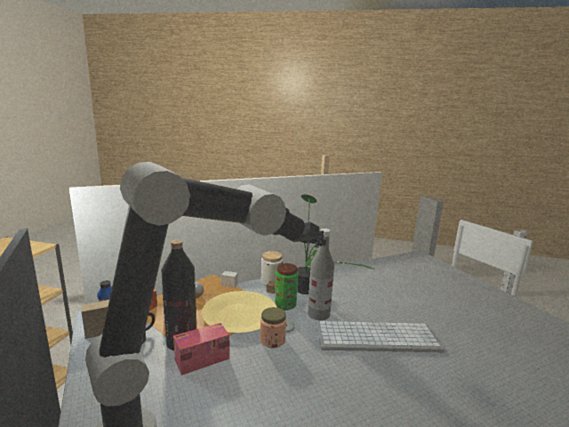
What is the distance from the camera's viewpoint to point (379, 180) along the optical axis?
200.5 cm

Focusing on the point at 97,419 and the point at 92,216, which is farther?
the point at 92,216

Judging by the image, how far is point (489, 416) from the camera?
81.5cm

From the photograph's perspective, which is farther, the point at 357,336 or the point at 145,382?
the point at 357,336

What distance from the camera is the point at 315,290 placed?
1134 millimetres

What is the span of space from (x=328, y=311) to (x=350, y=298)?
171 mm

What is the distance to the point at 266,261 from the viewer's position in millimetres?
1333

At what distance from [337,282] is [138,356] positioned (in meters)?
0.909

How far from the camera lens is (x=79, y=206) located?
1.391 meters

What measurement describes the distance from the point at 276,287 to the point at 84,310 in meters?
0.578

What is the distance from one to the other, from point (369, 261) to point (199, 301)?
0.790 m

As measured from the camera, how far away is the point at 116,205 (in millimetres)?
1447

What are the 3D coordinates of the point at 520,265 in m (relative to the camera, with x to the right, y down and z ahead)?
(1.316, 0.290, 1.968)

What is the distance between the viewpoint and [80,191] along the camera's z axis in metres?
1.378

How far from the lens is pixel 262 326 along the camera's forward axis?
1005 millimetres

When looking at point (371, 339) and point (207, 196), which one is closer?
point (207, 196)

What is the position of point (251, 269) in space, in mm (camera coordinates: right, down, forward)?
(-171, 289, 1808)

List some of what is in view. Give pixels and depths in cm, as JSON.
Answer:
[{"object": "box", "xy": [201, 348], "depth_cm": 90.9}, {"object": "bottle", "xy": [178, 294], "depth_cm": 93.7}, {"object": "jar", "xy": [273, 327], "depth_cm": 99.0}, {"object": "plate", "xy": [236, 310], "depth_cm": 118.5}]
